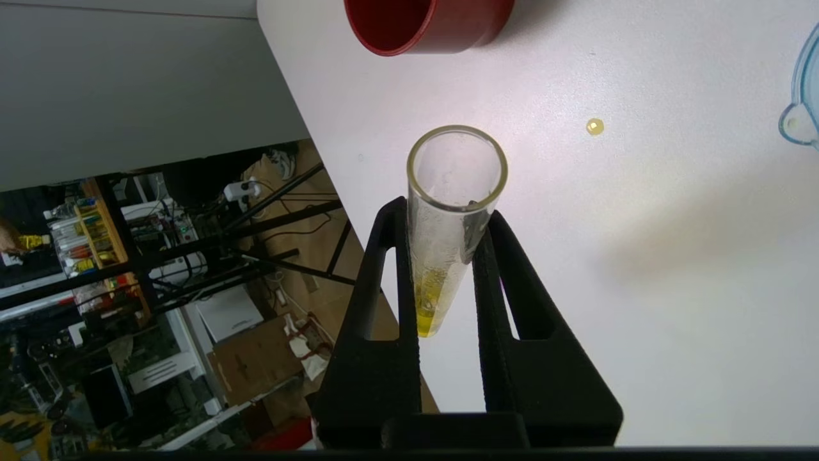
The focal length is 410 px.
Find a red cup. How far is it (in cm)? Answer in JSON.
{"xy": [399, 26], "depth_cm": 28.4}
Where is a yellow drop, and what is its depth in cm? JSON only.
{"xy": [596, 123], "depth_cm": 26.8}
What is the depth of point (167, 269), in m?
2.476
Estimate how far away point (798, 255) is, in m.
0.215
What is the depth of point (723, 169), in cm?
22.8
